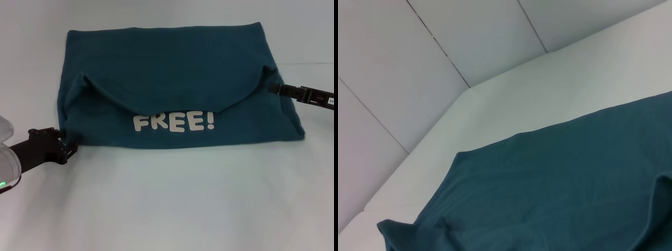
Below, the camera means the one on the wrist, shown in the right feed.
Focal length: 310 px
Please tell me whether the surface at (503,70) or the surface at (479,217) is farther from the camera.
The surface at (503,70).
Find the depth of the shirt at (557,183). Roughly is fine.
Approximately 460 mm.
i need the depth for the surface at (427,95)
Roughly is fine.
Approximately 1109 mm.
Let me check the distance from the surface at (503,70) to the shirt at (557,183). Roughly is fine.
Approximately 731 mm.
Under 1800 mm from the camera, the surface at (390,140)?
Yes.
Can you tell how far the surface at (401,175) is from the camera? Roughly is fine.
Approximately 880 mm.
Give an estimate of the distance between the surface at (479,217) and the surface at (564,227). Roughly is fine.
Approximately 165 mm.
